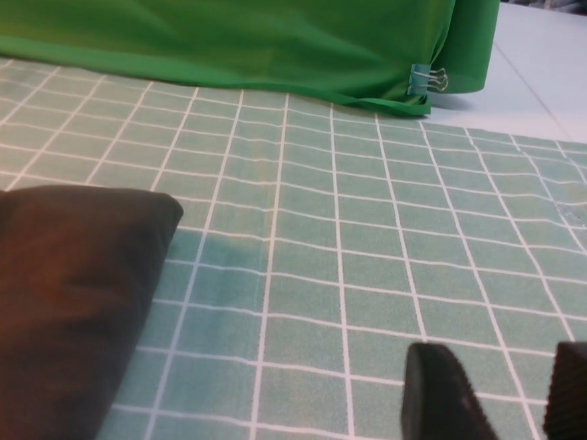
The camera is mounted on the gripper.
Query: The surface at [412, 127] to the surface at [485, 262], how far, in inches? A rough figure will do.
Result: 9 inches
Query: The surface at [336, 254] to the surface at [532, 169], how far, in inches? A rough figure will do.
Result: 11 inches
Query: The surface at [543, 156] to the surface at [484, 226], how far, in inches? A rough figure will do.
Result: 7 inches
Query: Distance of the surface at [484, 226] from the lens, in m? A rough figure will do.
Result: 0.49 metres
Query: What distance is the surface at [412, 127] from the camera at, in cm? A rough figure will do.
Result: 64 centimetres
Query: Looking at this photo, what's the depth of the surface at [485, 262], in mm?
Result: 440 millimetres
